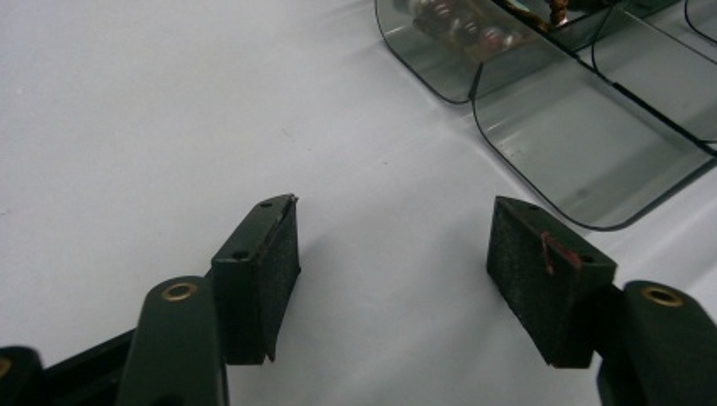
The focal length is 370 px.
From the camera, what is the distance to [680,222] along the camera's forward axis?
0.373 ft

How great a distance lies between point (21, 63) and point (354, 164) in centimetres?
14.9

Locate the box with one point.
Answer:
(584, 142)

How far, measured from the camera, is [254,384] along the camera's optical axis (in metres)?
0.091

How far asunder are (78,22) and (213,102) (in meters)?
0.088

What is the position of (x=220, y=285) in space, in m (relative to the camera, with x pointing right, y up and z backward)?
(-0.023, -0.013, -0.060)

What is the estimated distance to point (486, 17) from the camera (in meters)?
0.102

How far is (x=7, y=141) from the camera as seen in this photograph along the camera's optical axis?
0.430ft

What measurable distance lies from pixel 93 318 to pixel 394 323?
82 mm

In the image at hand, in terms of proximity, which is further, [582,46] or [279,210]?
[582,46]

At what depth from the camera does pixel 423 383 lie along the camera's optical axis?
9.1 cm

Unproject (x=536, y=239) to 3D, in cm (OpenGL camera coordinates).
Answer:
(3.6, -0.7, -7.5)

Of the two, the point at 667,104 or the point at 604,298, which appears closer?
the point at 604,298

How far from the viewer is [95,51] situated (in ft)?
0.512

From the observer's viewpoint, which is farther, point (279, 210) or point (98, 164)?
point (98, 164)

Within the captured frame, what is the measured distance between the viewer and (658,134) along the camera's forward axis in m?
0.077

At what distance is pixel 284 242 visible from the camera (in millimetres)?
81
